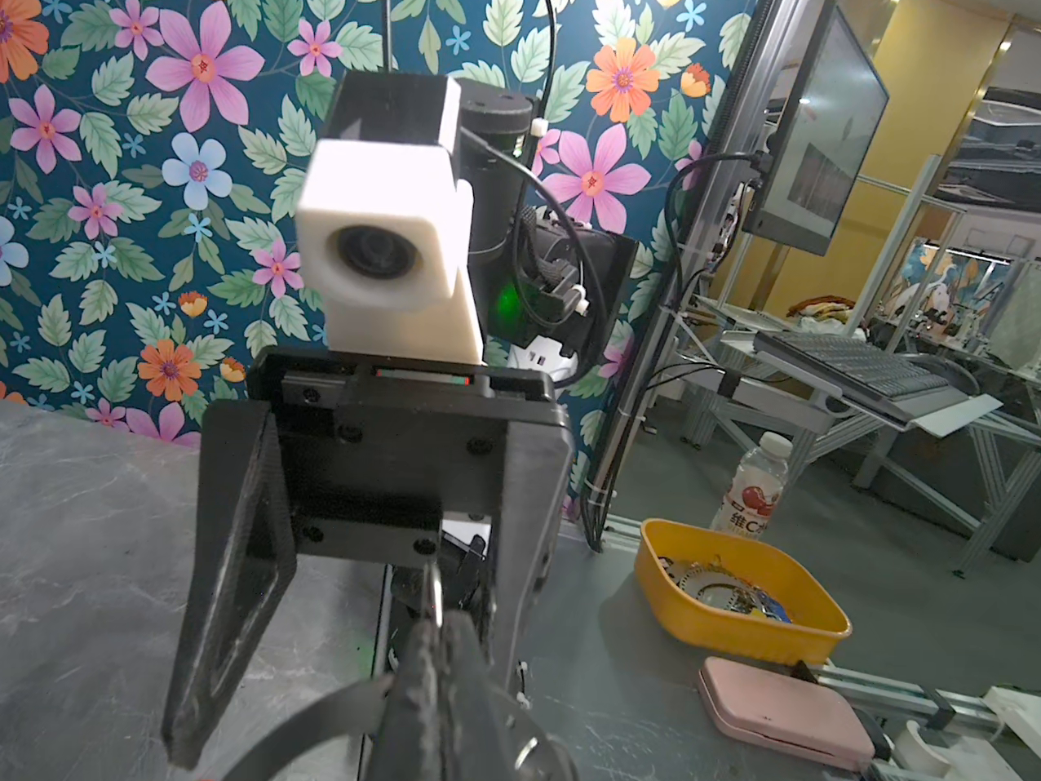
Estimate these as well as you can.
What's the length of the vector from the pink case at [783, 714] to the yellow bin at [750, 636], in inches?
3.2 in

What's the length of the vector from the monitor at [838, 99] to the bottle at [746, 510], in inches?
21.1 in

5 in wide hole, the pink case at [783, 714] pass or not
Yes

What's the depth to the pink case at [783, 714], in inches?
22.1 in

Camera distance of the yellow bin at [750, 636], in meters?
0.633 m

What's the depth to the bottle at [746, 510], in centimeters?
81.8 cm

